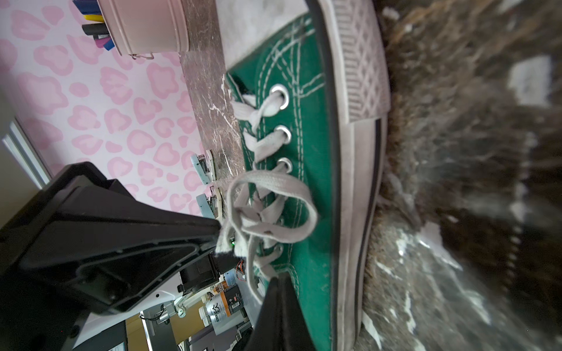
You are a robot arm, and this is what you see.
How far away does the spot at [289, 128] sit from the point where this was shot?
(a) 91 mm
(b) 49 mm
(a)

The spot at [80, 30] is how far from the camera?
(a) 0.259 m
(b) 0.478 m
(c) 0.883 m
(b)

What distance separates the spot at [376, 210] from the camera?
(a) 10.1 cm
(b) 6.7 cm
(a)

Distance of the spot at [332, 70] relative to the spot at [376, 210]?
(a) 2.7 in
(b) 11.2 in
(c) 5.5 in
(a)

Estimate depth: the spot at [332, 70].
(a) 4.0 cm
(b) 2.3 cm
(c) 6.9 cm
(c)

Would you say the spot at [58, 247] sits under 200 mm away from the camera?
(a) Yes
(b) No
(a)

